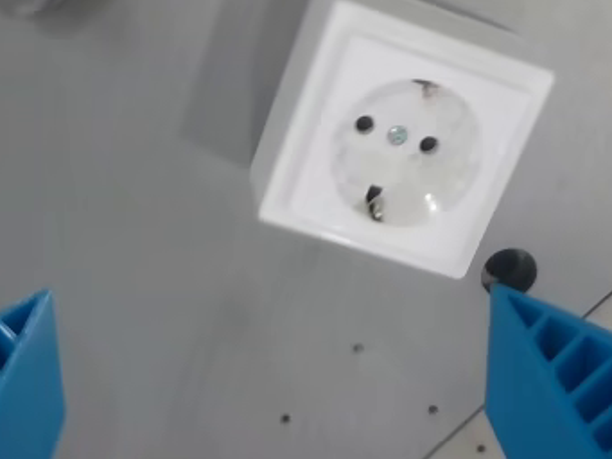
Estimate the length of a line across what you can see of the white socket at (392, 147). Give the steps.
True size ≈ 7.0 cm
Edge pixels: (357, 248), (441, 11)
Apparent size = √((441 - 357)² + (248 - 11)²) = 251 px
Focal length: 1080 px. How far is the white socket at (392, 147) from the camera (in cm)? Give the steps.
Distance = focal length × true size / apparent size = 1080 × 7.0 / 251 = 30.1 cm
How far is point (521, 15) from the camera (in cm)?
32.2
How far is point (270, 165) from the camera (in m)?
0.30
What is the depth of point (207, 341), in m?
0.36
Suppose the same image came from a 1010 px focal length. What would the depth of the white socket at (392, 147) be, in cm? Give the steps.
Distance = focal length × true size / apparent size = 1010 × 7.0 / 251 = 28.2 cm
